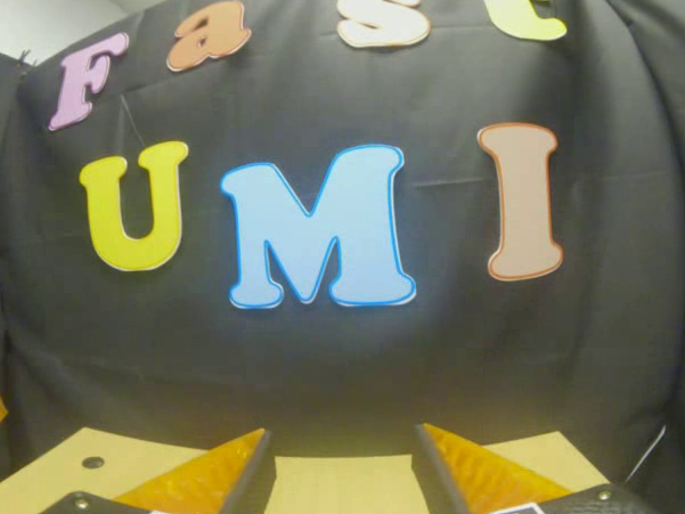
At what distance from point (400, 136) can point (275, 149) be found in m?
0.219

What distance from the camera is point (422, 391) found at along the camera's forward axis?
0.603m

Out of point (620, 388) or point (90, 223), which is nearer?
point (620, 388)

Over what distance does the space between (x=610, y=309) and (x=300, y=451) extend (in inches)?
26.53

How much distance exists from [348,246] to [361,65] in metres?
0.391

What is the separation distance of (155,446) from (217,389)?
0.262 metres

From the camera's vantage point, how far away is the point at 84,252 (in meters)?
0.699

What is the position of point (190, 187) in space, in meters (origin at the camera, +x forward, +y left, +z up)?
(0.664, 0.283, 0.157)

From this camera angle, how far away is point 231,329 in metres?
0.652

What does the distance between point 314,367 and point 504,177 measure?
49.6cm

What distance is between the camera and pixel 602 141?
56.5 centimetres

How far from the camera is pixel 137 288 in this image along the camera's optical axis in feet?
2.242

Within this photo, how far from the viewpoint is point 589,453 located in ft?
1.846

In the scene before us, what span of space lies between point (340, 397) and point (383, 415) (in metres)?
0.088

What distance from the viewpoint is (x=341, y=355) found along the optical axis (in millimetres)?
619

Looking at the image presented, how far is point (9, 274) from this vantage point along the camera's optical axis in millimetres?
724

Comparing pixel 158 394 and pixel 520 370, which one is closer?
pixel 520 370

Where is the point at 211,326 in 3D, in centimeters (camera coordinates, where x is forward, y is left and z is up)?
(66.0, 24.4, -14.2)

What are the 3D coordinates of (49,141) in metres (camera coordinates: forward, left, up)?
(0.704, 0.736, 0.369)

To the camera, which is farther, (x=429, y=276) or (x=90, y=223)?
(x=90, y=223)

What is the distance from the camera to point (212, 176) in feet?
2.160
